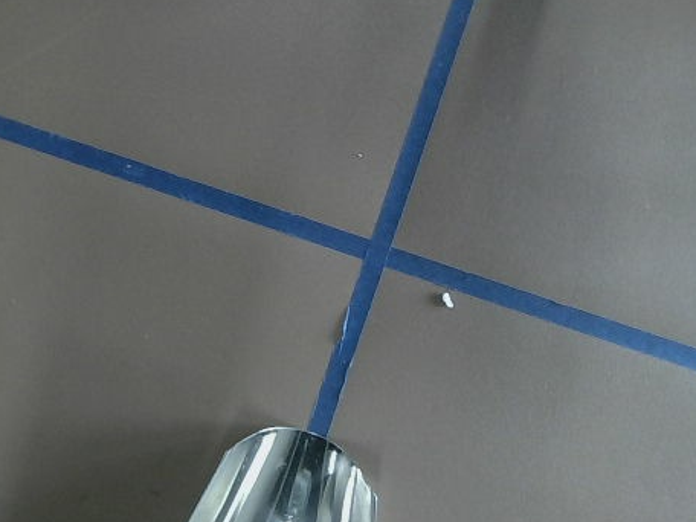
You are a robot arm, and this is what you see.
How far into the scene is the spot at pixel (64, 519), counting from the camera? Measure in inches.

~12.6 in.

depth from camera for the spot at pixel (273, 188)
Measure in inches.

~13.0 in.

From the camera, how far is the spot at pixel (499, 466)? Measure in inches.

~13.1 in.

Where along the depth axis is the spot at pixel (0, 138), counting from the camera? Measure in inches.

~12.8 in.

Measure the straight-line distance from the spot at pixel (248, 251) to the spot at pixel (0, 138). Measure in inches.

~5.0 in.

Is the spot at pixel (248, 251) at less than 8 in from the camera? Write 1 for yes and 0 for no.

0

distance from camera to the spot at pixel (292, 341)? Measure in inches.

~12.9 in.

